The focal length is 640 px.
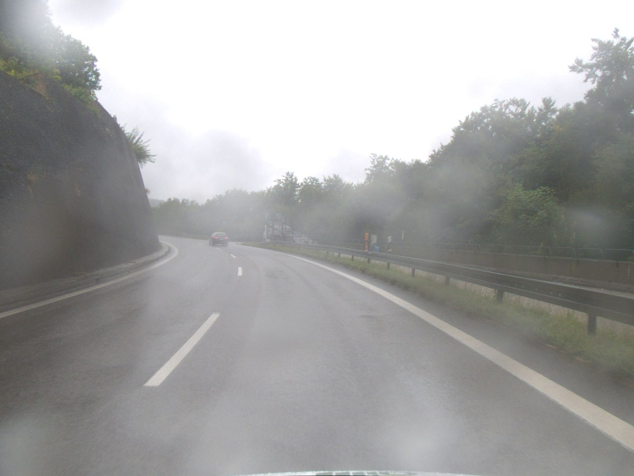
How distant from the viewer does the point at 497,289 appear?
13.4 m

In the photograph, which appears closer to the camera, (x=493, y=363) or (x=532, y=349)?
(x=493, y=363)

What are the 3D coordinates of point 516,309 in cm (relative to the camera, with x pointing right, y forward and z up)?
(358, 1143, -122)

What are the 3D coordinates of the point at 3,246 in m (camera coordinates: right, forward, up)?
(-7.82, 16.18, -0.21)

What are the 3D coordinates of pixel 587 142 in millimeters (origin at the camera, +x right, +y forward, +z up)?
(19685, 46101, 6646)

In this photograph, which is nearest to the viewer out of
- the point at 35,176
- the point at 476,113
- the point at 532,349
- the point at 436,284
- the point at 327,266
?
the point at 532,349

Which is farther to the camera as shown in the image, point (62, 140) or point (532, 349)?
point (62, 140)

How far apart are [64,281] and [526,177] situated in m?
41.2

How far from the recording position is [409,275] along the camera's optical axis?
821 inches

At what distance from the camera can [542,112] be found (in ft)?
202

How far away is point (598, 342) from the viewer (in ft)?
26.1

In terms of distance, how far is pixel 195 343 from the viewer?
924cm

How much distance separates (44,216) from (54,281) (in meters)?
2.04

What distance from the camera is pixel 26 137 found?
2026 centimetres

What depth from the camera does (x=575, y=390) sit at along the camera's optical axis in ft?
20.7

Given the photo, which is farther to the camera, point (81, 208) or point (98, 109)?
point (98, 109)

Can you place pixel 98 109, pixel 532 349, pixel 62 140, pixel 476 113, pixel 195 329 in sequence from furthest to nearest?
pixel 476 113 → pixel 98 109 → pixel 62 140 → pixel 195 329 → pixel 532 349

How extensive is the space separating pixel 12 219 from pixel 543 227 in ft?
86.7

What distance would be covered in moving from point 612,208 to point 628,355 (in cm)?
3000

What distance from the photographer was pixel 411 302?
1476 cm

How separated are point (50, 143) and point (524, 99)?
51.3 meters

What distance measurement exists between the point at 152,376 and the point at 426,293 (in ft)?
32.8

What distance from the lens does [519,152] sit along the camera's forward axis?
61959 millimetres
